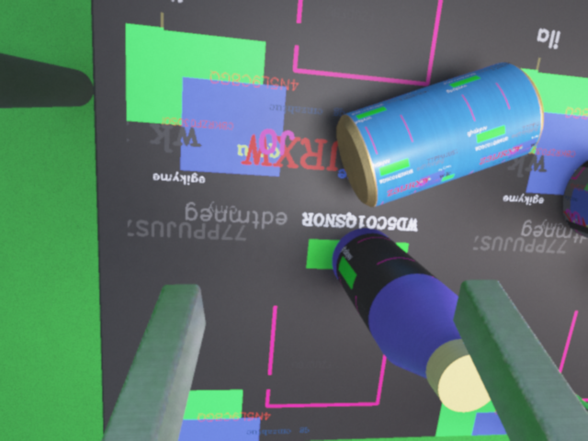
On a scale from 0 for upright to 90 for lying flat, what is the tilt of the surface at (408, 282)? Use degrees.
0
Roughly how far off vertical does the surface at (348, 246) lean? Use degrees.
0
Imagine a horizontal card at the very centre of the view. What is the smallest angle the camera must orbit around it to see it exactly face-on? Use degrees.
17
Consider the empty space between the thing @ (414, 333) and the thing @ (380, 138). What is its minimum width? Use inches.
1.0
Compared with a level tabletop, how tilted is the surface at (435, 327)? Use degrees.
68
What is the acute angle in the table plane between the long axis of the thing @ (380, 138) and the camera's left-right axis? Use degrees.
17
